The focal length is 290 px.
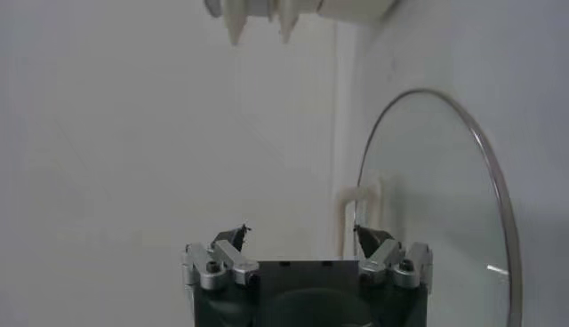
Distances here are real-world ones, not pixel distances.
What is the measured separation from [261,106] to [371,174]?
324 millimetres

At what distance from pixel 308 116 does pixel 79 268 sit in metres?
0.564

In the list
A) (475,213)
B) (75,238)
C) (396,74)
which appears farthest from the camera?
(75,238)

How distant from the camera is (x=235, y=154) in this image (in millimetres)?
625

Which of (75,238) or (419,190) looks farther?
(75,238)

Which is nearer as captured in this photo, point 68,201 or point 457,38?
point 457,38

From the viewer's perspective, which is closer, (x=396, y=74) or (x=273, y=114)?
(x=396, y=74)

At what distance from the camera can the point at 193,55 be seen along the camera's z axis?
0.628m

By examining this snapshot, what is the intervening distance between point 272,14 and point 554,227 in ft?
1.012

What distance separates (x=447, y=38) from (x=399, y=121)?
0.099 m

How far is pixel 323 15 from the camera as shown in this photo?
1.134ft

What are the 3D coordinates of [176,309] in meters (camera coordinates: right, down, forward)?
(-0.225, 0.297, 0.596)

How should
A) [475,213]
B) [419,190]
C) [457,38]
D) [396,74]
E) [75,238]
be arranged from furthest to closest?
[75,238]
[396,74]
[419,190]
[457,38]
[475,213]

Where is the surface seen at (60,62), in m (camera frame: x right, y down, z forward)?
(-0.466, -0.210, 0.597)

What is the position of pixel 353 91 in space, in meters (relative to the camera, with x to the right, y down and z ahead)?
(0.116, -0.126, 0.501)

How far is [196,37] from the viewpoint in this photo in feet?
2.070

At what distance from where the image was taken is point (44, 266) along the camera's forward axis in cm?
57.5

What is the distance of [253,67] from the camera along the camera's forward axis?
0.640 metres

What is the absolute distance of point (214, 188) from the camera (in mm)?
617

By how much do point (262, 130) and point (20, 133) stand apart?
1.598 feet

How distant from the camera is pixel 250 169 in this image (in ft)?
2.058

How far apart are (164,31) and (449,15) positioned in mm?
577

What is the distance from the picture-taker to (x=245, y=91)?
2.084ft
